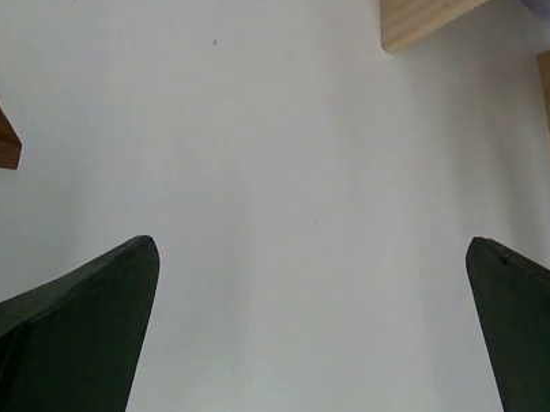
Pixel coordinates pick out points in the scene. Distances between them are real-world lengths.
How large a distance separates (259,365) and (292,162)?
147mm

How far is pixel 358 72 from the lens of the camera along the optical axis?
480mm

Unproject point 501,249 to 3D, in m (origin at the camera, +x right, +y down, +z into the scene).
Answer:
(0.057, 0.011, 0.130)

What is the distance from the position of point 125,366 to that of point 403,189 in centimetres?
38.3

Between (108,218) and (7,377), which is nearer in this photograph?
(7,377)

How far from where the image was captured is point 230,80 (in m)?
0.38

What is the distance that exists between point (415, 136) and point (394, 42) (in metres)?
0.10

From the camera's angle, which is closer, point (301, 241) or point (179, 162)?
point (179, 162)

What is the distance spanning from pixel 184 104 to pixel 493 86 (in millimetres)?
475

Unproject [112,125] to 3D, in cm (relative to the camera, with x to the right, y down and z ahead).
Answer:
(-9.3, -4.6, 31.2)

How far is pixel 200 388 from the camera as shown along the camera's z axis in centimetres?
30.7

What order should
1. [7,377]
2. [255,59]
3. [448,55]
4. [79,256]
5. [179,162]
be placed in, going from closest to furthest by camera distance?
[7,377], [79,256], [179,162], [255,59], [448,55]

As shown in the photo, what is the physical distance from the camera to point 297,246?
37.9 cm

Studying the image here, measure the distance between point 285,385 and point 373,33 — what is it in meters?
0.34

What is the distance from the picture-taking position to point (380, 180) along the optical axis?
46.0 centimetres

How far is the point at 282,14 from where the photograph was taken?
17.01 inches

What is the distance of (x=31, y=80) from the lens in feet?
0.95

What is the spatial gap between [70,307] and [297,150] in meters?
0.31

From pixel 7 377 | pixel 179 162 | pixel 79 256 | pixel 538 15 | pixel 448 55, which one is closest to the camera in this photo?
pixel 7 377

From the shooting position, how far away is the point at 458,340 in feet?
1.55

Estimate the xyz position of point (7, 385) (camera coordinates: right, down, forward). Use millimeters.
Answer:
(-39, 26, 83)

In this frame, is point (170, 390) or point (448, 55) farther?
point (448, 55)

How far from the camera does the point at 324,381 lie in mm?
364
